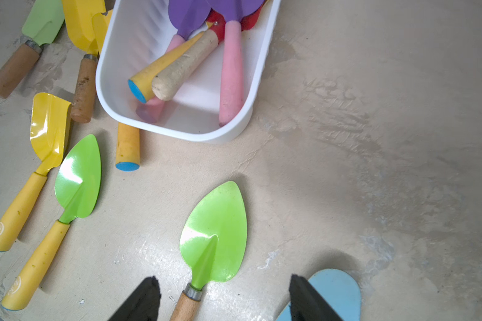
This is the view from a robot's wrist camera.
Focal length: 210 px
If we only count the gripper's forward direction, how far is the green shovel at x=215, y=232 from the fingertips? 11.7 cm
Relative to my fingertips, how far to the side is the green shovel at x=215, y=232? left 1.0 cm
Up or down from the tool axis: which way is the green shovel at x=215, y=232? down
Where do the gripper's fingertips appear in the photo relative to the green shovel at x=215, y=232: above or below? below
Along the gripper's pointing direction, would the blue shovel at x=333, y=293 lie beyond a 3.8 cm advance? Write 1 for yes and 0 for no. 1
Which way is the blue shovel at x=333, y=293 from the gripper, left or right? right
